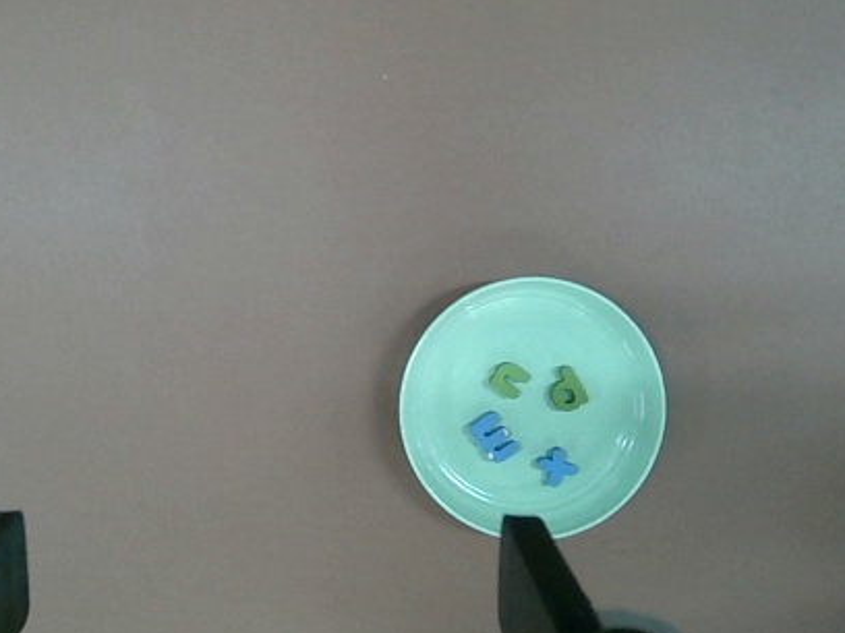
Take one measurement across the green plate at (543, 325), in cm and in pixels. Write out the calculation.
Physical span ≈ 19.7 cm
Opposite edges: (400, 402), (663, 411)
Apparent span = sqrt((663 - 400)^2 + (411 - 402)^2) = 263 px
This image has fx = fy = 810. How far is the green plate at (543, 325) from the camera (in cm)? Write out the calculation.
Distance from the camera = focal length * physical span / apparent span = 810 * 19.7 / 263 = 60.7 cm
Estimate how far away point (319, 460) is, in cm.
63.0
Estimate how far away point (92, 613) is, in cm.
63.5
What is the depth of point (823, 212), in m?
0.619
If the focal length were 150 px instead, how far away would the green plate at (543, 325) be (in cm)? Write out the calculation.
Distance from the camera = focal length * physical span / apparent span = 150 * 19.7 / 263 = 11.2 cm
